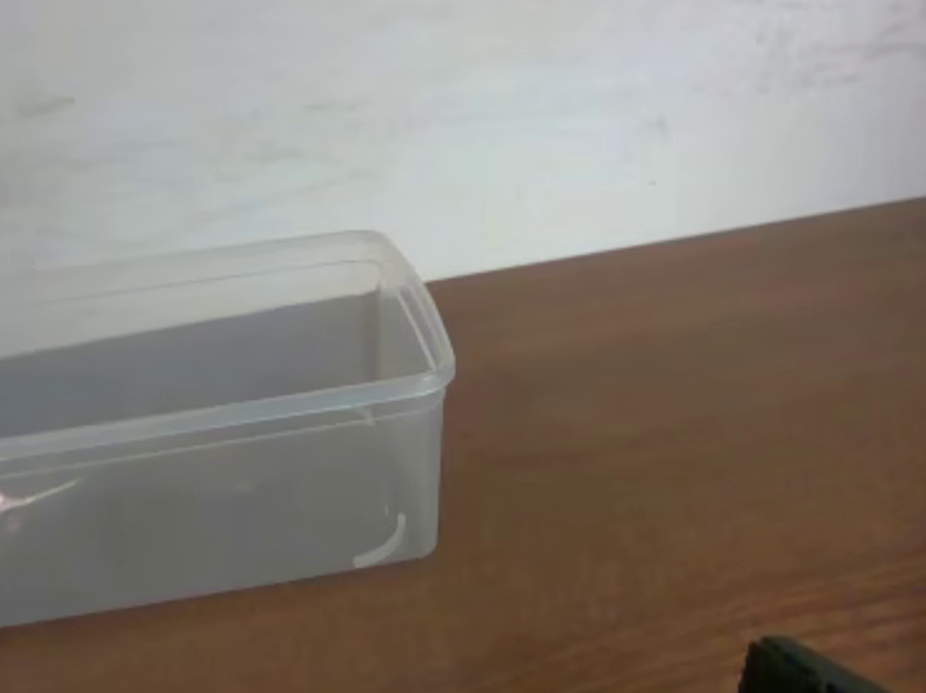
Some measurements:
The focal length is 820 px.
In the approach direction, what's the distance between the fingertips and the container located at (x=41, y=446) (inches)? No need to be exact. 7 inches
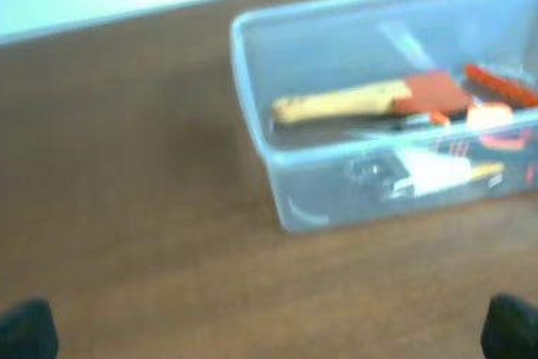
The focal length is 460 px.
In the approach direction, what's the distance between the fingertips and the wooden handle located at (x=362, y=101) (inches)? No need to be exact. 13 inches
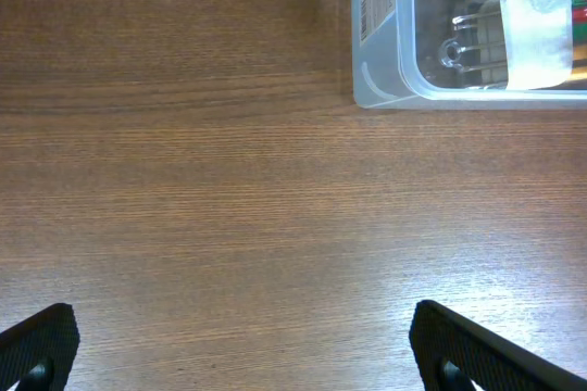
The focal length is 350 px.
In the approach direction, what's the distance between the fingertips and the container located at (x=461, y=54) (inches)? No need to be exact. 9 inches
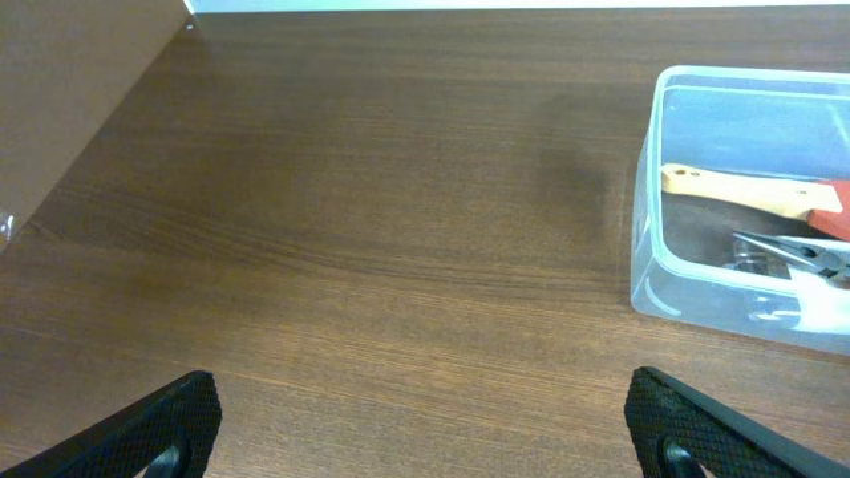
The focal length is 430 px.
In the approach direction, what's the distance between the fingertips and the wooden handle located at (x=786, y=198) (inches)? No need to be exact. 10 inches
